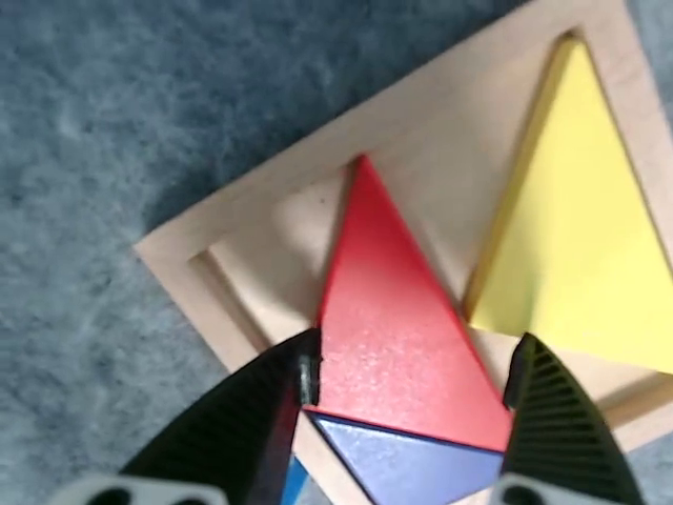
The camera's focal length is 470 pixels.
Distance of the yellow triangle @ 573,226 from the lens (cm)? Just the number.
11.6

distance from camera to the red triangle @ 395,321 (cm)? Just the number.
12.4

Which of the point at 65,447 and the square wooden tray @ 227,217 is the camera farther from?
point at 65,447

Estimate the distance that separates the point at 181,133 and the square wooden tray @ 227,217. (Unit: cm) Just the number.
2.2

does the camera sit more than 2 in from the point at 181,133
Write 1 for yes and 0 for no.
1

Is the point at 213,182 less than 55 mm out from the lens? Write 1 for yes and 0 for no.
0

